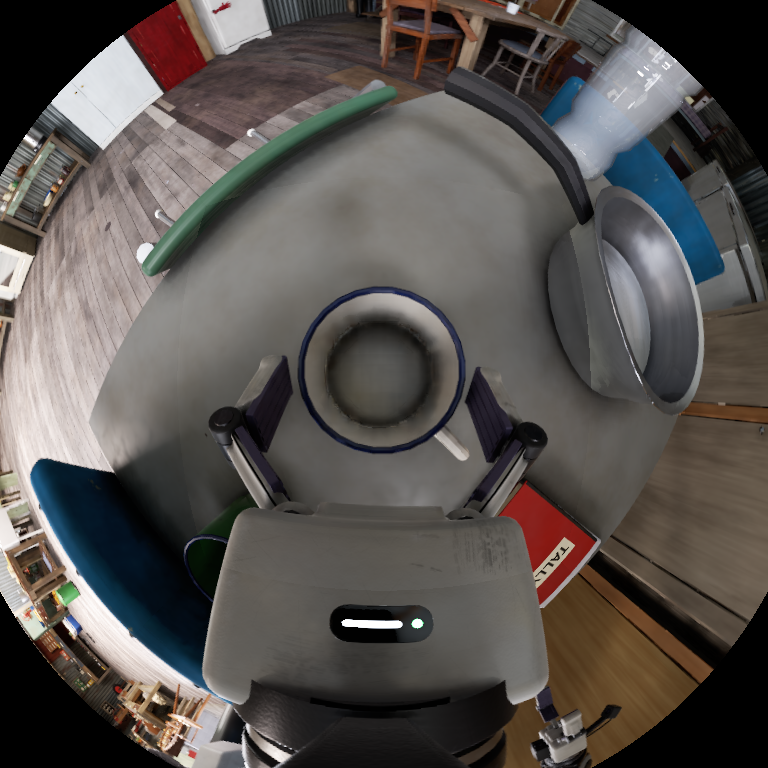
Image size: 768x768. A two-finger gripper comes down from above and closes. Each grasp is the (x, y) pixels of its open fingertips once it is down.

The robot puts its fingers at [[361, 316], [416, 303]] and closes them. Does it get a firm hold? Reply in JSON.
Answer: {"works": false, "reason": "finger_hits_object"}

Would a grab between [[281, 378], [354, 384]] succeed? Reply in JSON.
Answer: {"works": true}

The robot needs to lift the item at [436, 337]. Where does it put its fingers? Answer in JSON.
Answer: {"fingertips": [[369, 281], [369, 339]]}

